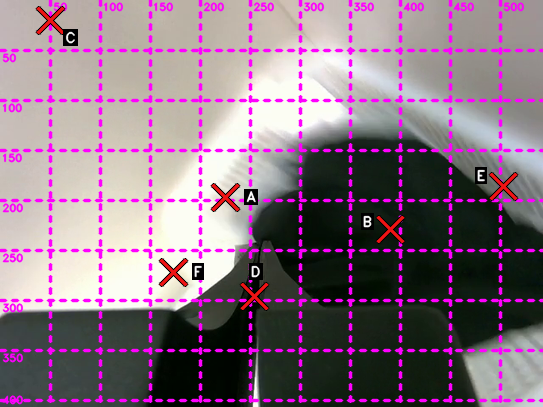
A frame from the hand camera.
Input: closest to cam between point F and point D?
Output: Point D
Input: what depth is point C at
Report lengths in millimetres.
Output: Around 243 millimetres
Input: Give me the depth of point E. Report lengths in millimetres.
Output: Around 239 millimetres
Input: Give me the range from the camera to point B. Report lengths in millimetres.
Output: Around 295 millimetres
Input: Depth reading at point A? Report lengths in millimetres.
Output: Around 405 millimetres
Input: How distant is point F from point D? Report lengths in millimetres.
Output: Around 437 millimetres
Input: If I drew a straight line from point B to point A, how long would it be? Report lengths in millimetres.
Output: Around 198 millimetres
